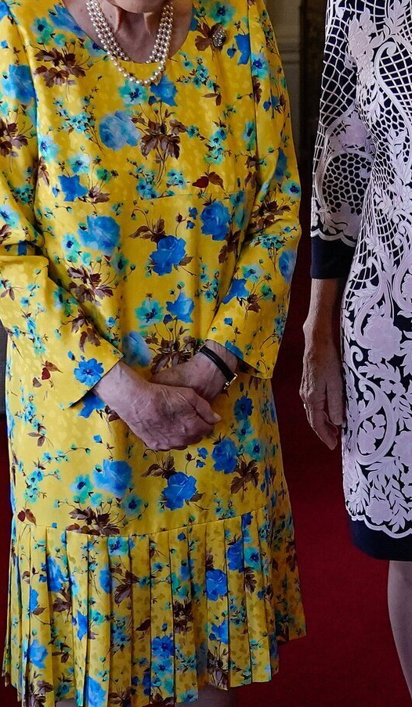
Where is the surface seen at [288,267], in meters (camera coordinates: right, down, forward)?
(0.13, -0.14, 2.15)

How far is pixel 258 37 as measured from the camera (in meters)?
2.08

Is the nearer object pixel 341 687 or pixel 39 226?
pixel 39 226

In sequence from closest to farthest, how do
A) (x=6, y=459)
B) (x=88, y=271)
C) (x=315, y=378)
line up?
(x=88, y=271), (x=315, y=378), (x=6, y=459)

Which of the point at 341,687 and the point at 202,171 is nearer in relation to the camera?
the point at 202,171

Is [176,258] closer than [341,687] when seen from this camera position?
Yes

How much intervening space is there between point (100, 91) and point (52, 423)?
1.66ft

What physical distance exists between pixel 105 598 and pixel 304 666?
116 cm

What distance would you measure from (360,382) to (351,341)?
72 mm

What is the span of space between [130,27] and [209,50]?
5.1 inches

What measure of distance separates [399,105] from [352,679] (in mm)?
1491

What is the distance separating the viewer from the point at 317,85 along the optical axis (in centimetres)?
783

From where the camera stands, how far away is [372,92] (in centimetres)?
214

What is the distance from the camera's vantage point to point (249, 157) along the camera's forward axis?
81.6 inches

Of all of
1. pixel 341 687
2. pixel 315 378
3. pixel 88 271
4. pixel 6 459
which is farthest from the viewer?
pixel 6 459

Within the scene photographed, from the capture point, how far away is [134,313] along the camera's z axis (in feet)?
6.64

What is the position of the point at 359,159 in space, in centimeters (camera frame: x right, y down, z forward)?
(26, -33, 226)

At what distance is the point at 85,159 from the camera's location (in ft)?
6.35

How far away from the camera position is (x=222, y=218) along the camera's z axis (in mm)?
2047

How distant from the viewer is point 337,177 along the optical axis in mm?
2279

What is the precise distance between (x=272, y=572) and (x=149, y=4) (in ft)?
3.16

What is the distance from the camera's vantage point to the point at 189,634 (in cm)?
215

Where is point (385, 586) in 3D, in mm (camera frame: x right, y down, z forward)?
(475, 618, 3499)
